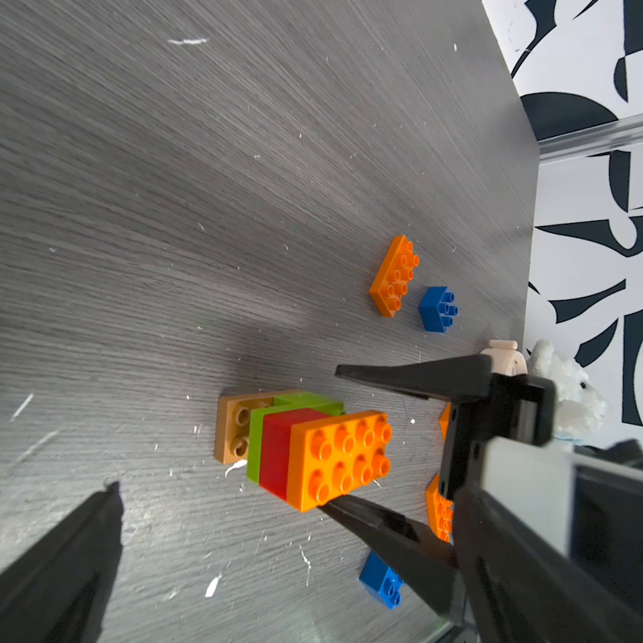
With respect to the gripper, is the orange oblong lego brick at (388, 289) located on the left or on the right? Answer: right
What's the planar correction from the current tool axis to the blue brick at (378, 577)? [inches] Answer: right 3.1 in; down 8.9 in
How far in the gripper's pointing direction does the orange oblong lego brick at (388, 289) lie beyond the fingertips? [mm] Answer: 208 mm
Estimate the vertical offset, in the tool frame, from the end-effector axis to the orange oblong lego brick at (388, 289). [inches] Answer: down 1.2 in
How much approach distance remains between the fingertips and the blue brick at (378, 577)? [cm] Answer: 10.7 cm
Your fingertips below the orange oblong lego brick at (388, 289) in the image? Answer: yes
